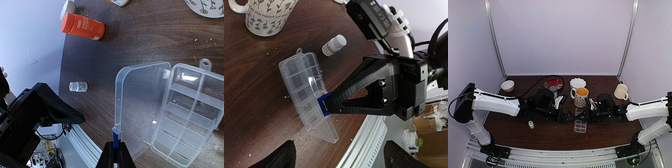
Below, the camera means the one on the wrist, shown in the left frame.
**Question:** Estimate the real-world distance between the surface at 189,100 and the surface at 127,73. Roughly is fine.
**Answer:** 10 centimeters.

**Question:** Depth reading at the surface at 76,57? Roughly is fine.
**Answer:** 44 centimeters.

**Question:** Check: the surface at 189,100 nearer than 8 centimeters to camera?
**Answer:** Nope.

